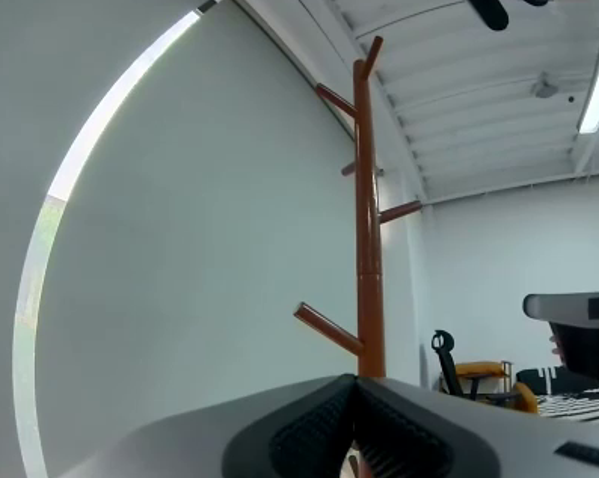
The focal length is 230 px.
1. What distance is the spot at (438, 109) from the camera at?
It's 1.60 m away.
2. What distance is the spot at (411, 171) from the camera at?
It's 2.15 m away.
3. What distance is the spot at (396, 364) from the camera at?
It's 1.37 m away.
